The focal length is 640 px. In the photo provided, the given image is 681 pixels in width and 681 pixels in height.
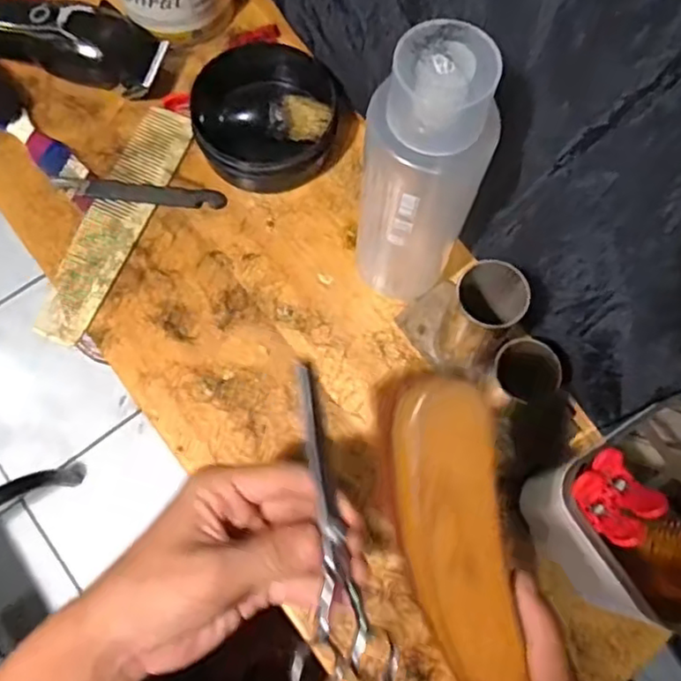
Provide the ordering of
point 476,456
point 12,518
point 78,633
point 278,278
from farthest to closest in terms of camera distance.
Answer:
point 12,518 → point 278,278 → point 78,633 → point 476,456

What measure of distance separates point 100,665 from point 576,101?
34.0 cm

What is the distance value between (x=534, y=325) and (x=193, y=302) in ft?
0.742

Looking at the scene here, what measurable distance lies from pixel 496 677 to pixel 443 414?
10.7 cm

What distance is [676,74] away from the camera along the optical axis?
28.2 centimetres

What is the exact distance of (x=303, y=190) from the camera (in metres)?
0.464

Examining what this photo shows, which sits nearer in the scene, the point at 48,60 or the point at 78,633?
the point at 78,633

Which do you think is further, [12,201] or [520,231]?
[12,201]

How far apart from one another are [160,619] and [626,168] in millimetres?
300

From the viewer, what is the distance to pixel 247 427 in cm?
40.9

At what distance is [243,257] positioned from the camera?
1.463 ft

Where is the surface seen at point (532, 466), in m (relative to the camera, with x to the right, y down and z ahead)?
(0.118, 0.077, 0.392)

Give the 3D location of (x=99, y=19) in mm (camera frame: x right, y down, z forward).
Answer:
(-173, -230, 458)

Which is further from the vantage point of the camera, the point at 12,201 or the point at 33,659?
the point at 12,201

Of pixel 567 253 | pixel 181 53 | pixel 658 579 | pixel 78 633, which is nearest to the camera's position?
pixel 78 633

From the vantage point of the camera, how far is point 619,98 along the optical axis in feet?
0.968

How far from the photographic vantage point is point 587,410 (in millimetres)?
414

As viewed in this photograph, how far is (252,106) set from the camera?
17.94 inches

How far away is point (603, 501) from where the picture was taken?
304mm

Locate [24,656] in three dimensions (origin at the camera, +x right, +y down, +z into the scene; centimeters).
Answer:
(-14.0, 14.0, 28.2)

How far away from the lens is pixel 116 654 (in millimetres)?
283

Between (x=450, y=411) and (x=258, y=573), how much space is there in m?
0.126

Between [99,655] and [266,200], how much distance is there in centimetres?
30.4
